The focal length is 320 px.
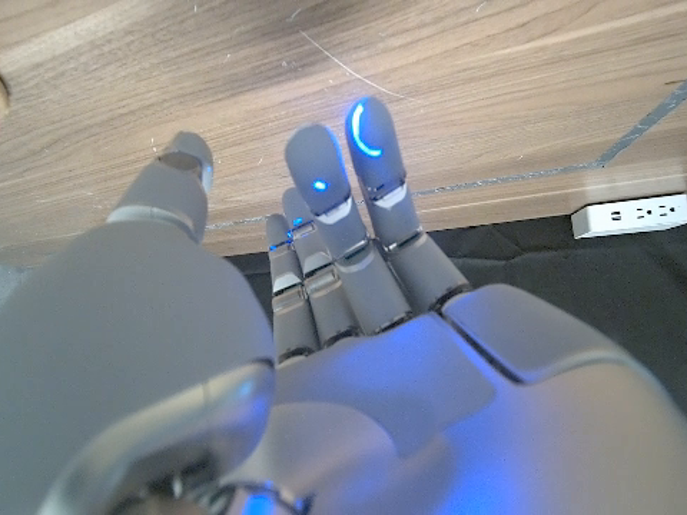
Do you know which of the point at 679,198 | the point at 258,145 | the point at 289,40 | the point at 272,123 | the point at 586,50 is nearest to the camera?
the point at 289,40

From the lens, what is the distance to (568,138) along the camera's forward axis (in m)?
0.325

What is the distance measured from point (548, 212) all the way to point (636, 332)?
242mm

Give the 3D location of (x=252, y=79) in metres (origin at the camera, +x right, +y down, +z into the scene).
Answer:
(-0.060, -0.108, 0.213)

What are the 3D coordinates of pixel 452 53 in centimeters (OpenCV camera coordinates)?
(6.8, -11.7, 20.5)

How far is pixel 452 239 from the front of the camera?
68.2 cm

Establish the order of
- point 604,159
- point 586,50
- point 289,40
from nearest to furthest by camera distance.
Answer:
point 289,40
point 586,50
point 604,159

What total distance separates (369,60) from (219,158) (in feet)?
0.586

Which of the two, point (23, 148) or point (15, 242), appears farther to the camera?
point (15, 242)

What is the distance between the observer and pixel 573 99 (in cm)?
26.2

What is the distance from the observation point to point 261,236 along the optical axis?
0.634 metres

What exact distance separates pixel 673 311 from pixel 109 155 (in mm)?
846

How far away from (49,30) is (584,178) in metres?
0.547

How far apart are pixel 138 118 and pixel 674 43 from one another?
36.8 cm

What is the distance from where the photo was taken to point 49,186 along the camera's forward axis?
1.151ft

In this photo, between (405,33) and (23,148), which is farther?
(23,148)

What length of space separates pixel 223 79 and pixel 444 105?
16.4cm

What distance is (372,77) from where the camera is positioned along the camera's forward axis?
0.722 feet

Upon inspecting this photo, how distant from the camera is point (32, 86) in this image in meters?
0.204

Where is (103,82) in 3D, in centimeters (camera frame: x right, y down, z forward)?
(-15.5, -10.4, 20.5)

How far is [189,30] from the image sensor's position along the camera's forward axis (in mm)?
174

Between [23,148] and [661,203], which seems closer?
[23,148]

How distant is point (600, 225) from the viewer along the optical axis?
0.561 m
